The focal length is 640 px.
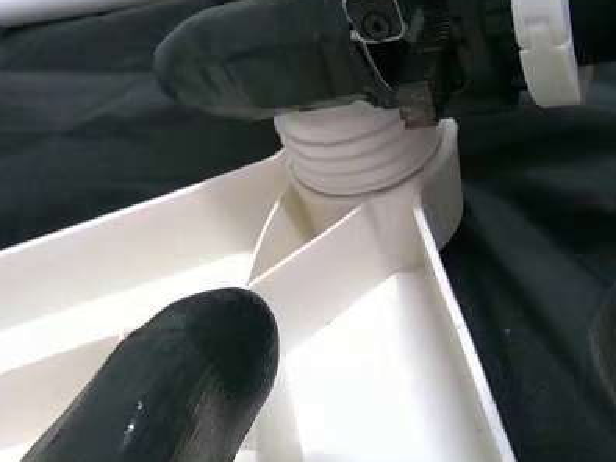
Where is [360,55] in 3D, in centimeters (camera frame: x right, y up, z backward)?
(1.1, 3.5, -12.7)

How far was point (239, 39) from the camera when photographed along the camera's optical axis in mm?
139

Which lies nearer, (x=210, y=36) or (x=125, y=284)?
(x=210, y=36)

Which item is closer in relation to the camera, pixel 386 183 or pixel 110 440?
pixel 110 440

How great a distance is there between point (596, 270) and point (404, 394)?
0.251ft

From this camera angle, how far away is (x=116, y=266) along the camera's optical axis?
23.5 centimetres

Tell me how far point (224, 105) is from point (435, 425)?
9.7 cm

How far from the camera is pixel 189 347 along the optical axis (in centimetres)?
7.7

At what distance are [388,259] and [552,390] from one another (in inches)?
2.50

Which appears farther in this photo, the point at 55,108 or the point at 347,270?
the point at 55,108

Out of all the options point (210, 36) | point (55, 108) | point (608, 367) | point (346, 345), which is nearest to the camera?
point (608, 367)

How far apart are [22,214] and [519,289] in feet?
0.744

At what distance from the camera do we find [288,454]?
0.165 meters

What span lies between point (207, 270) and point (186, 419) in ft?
0.544

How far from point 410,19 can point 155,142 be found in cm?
20.7

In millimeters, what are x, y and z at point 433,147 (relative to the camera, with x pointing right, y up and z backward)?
(37, 24, -183)

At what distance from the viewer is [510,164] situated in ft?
0.766

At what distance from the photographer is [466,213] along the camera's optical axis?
0.739 ft

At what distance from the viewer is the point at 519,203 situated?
0.722ft

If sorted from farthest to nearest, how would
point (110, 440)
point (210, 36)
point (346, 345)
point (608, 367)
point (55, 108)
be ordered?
point (55, 108) → point (346, 345) → point (210, 36) → point (608, 367) → point (110, 440)

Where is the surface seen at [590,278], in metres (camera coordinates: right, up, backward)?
(0.089, -0.015, -0.190)

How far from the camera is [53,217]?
0.966 ft

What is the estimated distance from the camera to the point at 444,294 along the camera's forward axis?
16.7 centimetres
